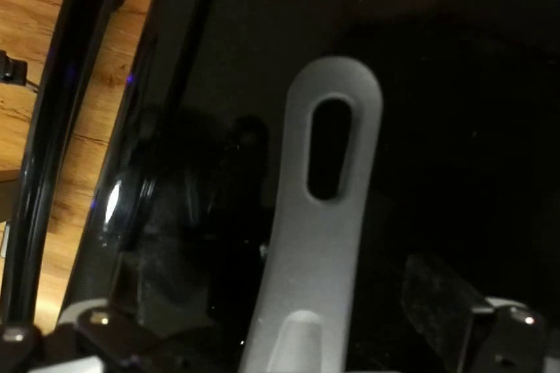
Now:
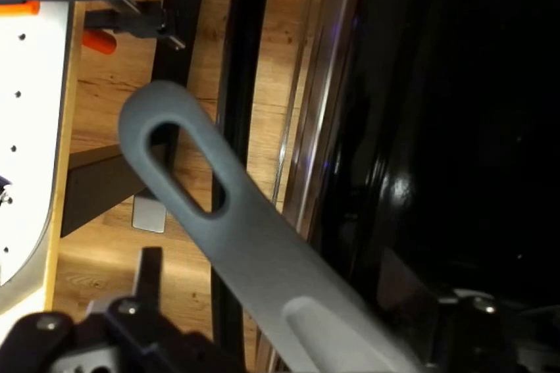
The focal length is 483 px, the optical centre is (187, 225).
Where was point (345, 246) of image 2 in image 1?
hidden
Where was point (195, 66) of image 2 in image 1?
[88, 106]
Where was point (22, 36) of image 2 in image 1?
out of view
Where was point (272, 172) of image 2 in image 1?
hidden
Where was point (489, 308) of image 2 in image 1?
on the gripper
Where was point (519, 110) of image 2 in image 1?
[246, 218]
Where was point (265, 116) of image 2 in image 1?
hidden
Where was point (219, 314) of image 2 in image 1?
out of view
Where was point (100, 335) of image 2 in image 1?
on the gripper
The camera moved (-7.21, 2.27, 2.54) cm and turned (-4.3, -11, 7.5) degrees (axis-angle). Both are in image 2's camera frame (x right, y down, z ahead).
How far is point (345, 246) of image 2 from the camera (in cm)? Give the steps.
In image 1: hidden, so can't triangulate
Depth: about 23.9 cm
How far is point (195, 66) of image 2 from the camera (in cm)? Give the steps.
In image 1: (88, 106)
Lens distortion: small
Without the rotation = (88, 106) rotated by (4.3, 11, -7.5) degrees = (164, 78)
Disparity in x = 164 - 195 = -31 px
Pixels from centre = 164 - 187 = -23 px
Depth = (focal length * move right - pixels from centre * move ahead) / disparity = (483 * (-7.21) - (-23) * 2.54) / (-31) = (-3482.43 - (-58.42)) / (-31) = -3424.01 / (-31) = 110.5 cm
